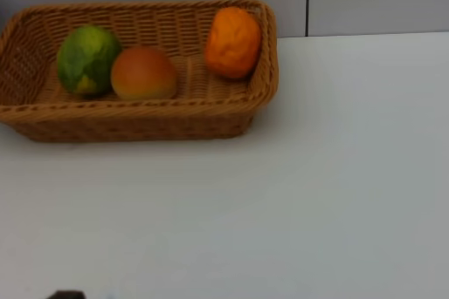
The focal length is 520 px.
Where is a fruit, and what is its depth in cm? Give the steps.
Pixel: (235, 35)
Edges: (224, 76), (243, 10)
Span in the image = sqrt((243 - 224)**2 + (76 - 10)**2) = 69 px
Actual span ~ 7.2 cm
Distance from the camera = focal length * actual span / span in the image = 520 * 7.2 / 69 = 54.3 cm
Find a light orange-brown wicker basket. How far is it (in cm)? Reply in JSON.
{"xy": [211, 105], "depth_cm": 48.2}
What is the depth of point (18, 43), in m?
0.588
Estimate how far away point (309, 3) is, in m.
0.634
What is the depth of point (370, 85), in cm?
59.9
